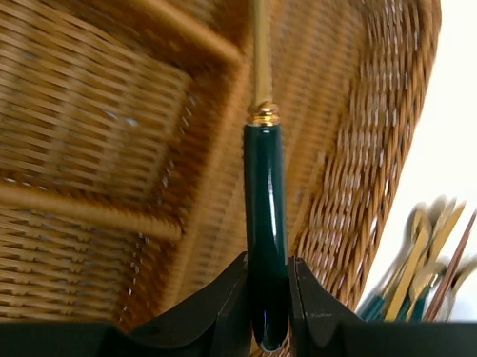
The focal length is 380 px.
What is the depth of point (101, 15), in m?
0.17
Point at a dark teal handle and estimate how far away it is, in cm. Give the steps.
Position in the image: (264, 174)
Edge pixels: (263, 127), (270, 352)
Apparent size = sqrt((270 - 263)^2 + (352 - 127)^2) = 225 px
Physical size: about 7.1 cm
Distance = focal length * physical size / apparent size = 380 * 7.1 / 225 = 12.0 cm
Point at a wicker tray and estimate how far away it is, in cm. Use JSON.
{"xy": [116, 93], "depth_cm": 18.6}
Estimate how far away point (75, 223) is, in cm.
18.4
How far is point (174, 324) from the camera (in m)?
0.08
